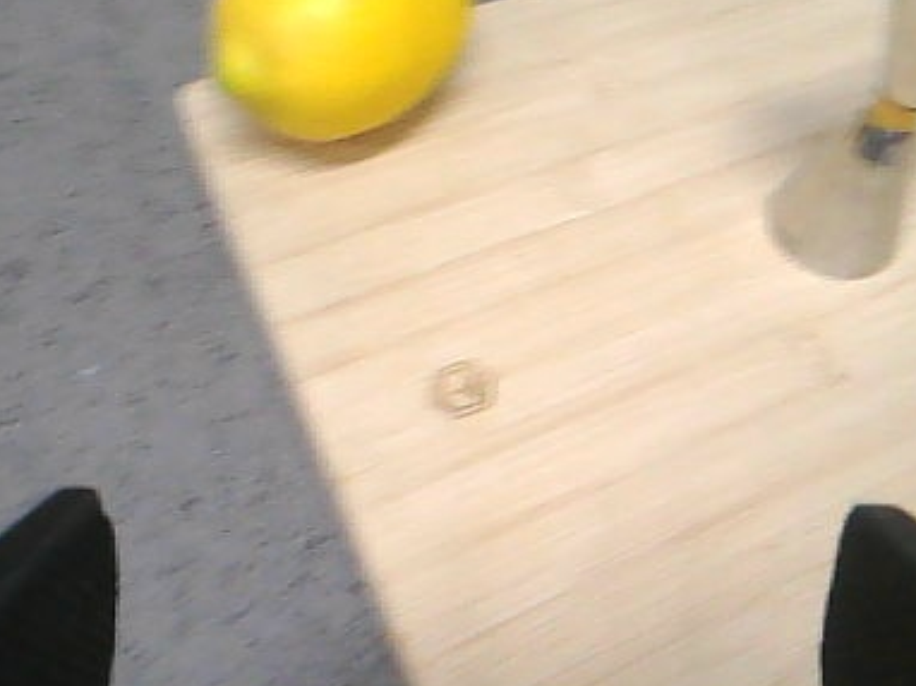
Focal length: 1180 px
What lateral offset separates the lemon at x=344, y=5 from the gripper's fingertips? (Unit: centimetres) left 3.3 centimetres
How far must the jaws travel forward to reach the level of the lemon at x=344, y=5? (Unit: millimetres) ~224 millimetres
